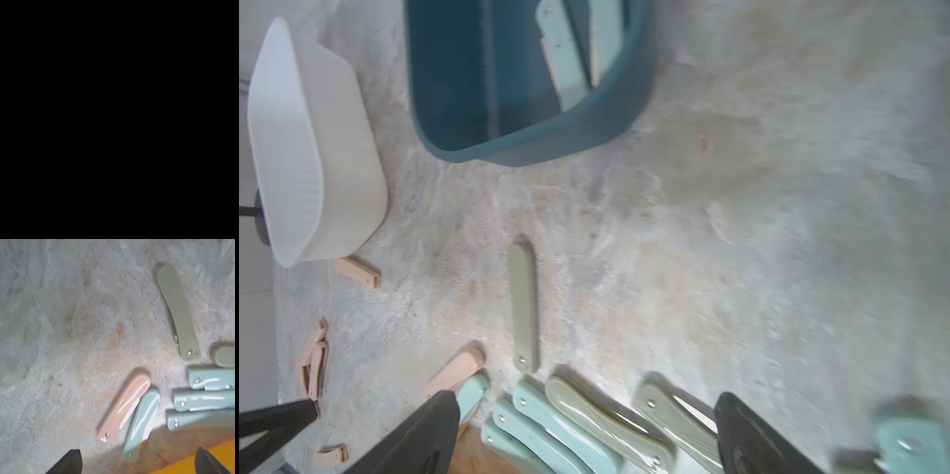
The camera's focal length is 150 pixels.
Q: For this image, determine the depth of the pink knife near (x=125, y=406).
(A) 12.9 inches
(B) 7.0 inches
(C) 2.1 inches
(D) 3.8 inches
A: (B)
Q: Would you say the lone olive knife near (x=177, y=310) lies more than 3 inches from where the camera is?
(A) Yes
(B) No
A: (A)
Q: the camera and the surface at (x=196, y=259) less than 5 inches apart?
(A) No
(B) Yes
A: (A)
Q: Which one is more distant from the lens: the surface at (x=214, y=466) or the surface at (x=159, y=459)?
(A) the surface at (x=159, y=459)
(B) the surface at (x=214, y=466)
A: (A)
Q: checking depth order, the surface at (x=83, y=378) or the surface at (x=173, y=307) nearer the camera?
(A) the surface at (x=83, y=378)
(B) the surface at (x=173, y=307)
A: (B)
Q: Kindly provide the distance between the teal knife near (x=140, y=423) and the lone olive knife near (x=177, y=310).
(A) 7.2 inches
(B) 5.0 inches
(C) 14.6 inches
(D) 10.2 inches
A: (B)
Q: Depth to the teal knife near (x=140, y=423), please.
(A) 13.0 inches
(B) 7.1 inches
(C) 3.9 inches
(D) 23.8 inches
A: (B)
